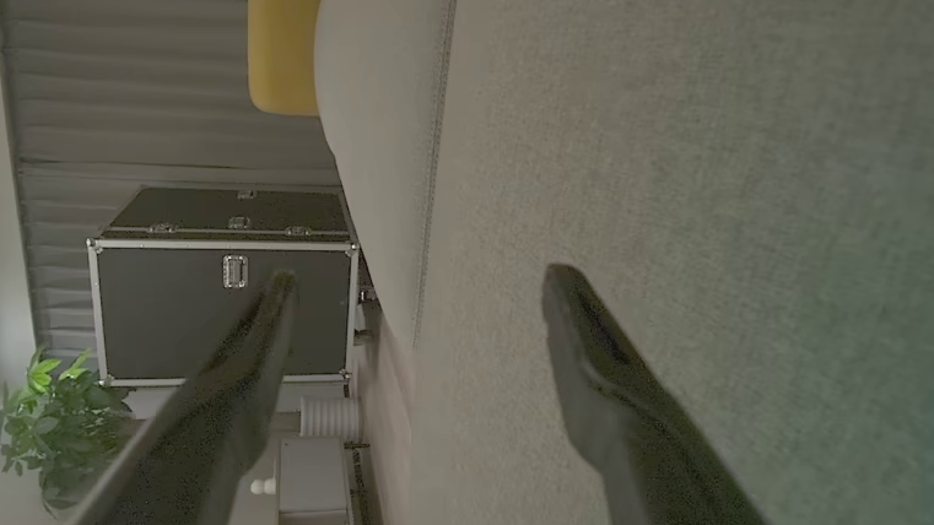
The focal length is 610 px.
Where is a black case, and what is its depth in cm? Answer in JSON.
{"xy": [190, 249], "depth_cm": 264.4}
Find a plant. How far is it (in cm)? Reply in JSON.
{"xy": [64, 415], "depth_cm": 309.8}
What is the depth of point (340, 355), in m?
2.934
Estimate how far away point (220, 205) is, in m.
3.190
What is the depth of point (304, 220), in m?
3.062
